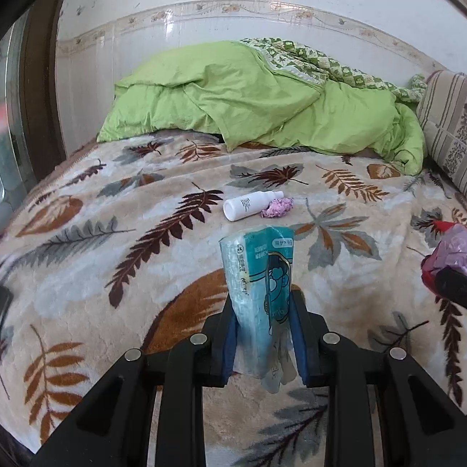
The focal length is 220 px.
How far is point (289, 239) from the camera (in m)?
0.11
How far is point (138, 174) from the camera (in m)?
0.38
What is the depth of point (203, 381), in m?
0.07
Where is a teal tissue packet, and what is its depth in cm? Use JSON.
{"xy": [257, 273], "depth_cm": 9.3}
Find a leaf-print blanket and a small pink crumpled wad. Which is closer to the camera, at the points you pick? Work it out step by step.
Leaf-print blanket: pixel (87, 259), depth: about 20.4 cm
Small pink crumpled wad: pixel (277, 208), depth: about 30.7 cm
Depths: 20.4 < 30.7
Closer to the camera: leaf-print blanket
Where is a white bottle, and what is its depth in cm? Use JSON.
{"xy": [250, 206], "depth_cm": 29.3}
